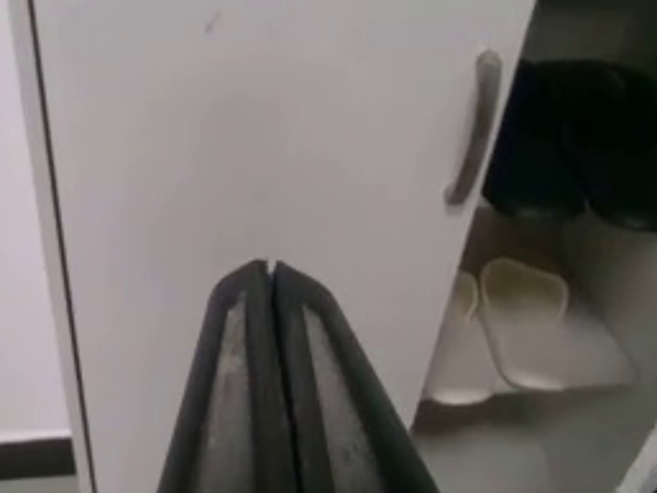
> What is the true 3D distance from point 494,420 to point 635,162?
489mm.
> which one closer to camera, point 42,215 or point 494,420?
Point 42,215.
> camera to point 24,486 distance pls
1091mm.
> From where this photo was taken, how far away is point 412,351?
657mm.
